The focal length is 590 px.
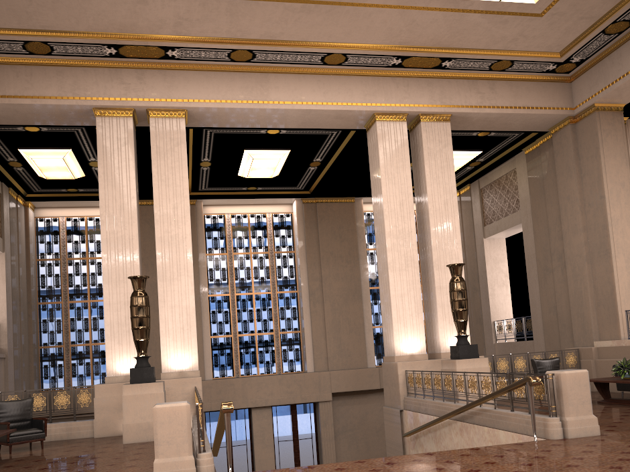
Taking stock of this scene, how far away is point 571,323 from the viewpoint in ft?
46.6

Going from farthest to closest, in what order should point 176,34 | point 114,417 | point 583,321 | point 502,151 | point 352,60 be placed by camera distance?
point 502,151
point 583,321
point 352,60
point 176,34
point 114,417

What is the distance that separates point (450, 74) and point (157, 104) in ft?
20.9

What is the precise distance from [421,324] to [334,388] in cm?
656

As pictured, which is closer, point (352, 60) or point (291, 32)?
point (291, 32)

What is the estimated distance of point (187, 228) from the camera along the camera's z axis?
11.8 m

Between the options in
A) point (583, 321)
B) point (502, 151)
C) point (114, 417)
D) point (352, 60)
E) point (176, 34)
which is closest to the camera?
point (114, 417)

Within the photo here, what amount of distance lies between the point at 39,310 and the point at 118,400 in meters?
8.59

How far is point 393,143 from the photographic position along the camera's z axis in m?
13.2

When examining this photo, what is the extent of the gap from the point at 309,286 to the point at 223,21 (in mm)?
9712

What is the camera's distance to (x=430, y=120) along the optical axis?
44.3 feet

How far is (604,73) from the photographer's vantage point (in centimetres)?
1319

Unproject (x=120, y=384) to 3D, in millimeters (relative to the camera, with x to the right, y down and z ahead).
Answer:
(-3612, 2747, 10669)

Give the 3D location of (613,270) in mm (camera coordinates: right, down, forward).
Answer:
(6494, 752, 12908)

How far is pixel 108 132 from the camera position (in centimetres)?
1191

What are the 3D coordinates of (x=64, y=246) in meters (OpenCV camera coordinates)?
(-7.75, 0.32, 18.26)

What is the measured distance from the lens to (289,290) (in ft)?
64.0

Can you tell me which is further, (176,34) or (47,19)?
(176,34)

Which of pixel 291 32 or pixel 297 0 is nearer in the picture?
pixel 297 0

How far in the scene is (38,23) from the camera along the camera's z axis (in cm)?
1078

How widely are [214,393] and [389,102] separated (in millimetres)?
9796

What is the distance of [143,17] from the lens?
1085 centimetres

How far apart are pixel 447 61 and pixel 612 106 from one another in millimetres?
3989
